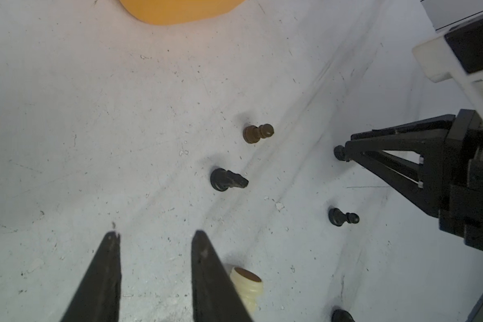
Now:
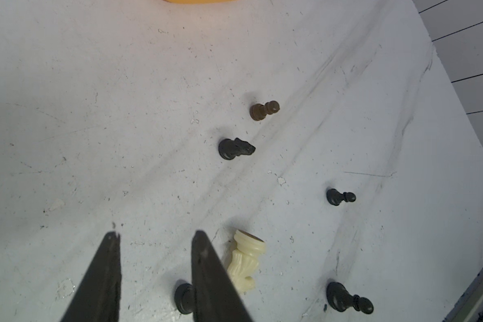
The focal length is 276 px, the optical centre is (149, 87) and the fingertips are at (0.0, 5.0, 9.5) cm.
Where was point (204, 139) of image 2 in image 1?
[194, 171]
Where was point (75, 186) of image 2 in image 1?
[55, 241]
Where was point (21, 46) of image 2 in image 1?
out of view
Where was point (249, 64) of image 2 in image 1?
[241, 82]
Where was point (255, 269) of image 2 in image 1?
[254, 309]
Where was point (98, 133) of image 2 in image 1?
[79, 179]
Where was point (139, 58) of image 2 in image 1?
[121, 90]
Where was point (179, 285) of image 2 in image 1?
out of view
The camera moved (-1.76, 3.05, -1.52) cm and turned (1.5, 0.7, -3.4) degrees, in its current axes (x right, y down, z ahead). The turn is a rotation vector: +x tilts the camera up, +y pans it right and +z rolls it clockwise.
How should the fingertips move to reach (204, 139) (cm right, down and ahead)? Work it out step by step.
Match in image 1: (194, 171)
Lens distortion: small
Without the rotation = (194, 171) rotated by (-1.5, -0.7, 3.4) degrees = (186, 181)
Disparity in y = 181 − 139 = 42 px
Pixels from centre = 181 − 87 = 94 px
Depth = (focal length × move down − pixels from centre × move ahead) / disparity = (276 × 3.05 − 94 × (-1.52)) / 42 = (841.8 − (-142.88)) / 42 = 984.68 / 42 = 23.4 cm
Right of the camera ≈ 4.6 cm
Down from the camera ≈ 4.1 cm
Offset = (right, down, depth) − fingertips = (4.6, 4.1, 23.4) − (0.0, 5.0, 9.5) = (4.6, -0.9, 13.9) cm
If I closed now, would that point be between the fingertips? no
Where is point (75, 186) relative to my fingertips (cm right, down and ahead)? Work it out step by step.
Match in image 1: (55, 241)
Lens distortion: small
Without the rotation = (55, 241) rotated by (-1.5, -0.7, 3.4) degrees = (40, 245)
Disparity in y = 245 − 186 = 59 px
Pixels from centre = 245 − 87 = 158 px
Depth = (focal length × move down − pixels from centre × move ahead) / disparity = (276 × 3.05 − 158 × (-1.52)) / 59 = (841.8 − (-240.16)) / 59 = 1081.96 / 59 = 18.3 cm
Right of the camera ≈ -4.9 cm
Down from the camera ≈ 6.2 cm
Offset = (right, down, depth) − fingertips = (-4.9, 6.2, 18.3) − (0.0, 5.0, 9.5) = (-4.9, 1.2, 8.8) cm
If I closed now, would that point be between the fingertips? no
